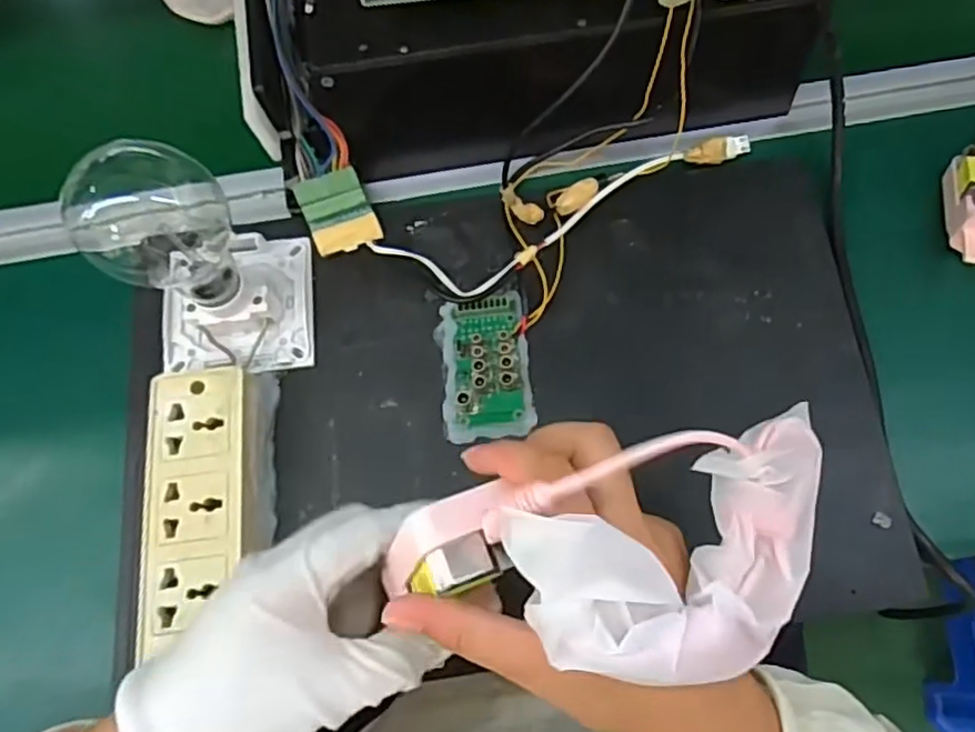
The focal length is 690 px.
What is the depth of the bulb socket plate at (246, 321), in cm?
42.0
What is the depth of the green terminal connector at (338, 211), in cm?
44.0
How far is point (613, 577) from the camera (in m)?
0.230
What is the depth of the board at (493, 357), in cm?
41.4
